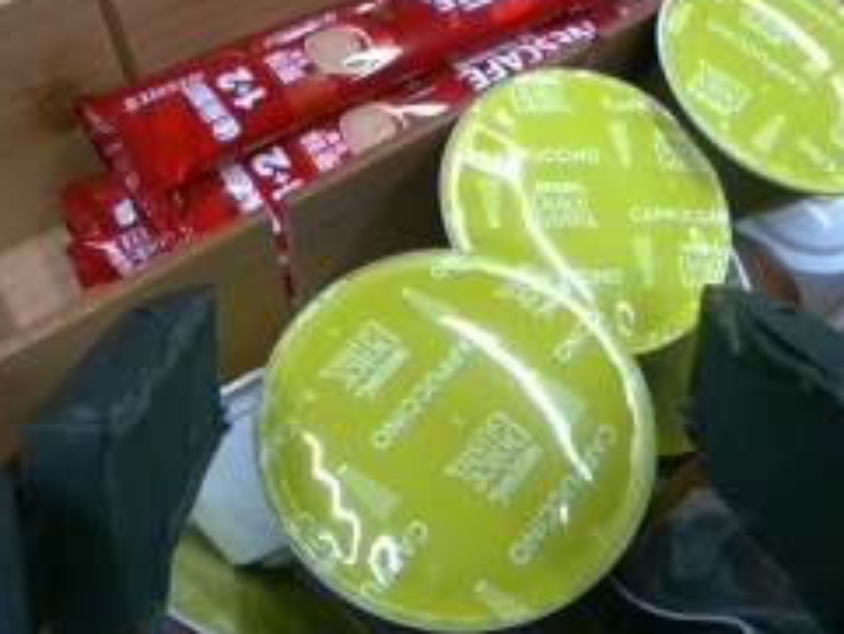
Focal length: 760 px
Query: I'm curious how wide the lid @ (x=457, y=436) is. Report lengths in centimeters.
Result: 5 cm.
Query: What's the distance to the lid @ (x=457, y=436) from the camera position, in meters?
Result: 0.10 m.
